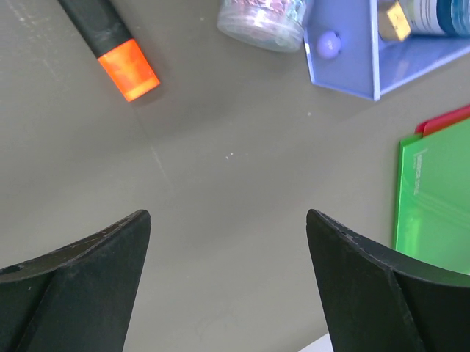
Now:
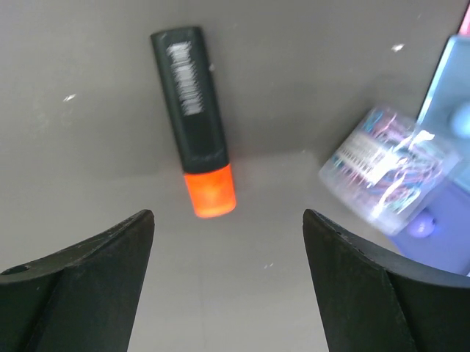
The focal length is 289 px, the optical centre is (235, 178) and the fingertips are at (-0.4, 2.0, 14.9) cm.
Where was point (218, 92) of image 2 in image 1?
out of view
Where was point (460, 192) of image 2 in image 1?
out of view
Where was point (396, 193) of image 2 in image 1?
out of view
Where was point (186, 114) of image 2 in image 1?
out of view
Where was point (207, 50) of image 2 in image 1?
out of view
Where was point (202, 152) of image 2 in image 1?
[101, 28]
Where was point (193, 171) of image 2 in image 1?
[103, 52]
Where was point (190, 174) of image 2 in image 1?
[102, 55]
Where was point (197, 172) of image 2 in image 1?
[106, 51]
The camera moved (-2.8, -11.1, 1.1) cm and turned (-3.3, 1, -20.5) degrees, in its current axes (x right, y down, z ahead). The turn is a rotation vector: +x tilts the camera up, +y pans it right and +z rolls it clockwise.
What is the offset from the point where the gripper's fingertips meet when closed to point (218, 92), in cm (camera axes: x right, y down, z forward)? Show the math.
Match in image 1: out of view, so can't triangulate
Estimated depth ~ 15.5 cm
Right of the camera = (x - centre x) * depth / focal length = (218 - 235) * 15.5 / 289 = -0.9 cm
Down from the camera = (y - centre y) * depth / focal length = (92 - 178) * 15.5 / 289 = -4.6 cm
Offset = (right, down, depth) - fingertips = (-0.9, -4.6, 15.5) - (-0.4, 2.0, 14.9) = (-0.5, -6.6, 0.6) cm
Between the fingers? no
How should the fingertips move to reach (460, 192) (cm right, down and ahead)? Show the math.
Match in image 1: out of view, so can't triangulate
Estimated depth ~ 16.5 cm
Right of the camera ~ 13.1 cm
Down from the camera ~ 0.8 cm
Offset = (right, down, depth) - fingertips = (13.1, 0.8, 16.5) - (-0.4, 2.0, 14.9) = (13.5, -1.2, 1.6) cm
Between the fingers? no
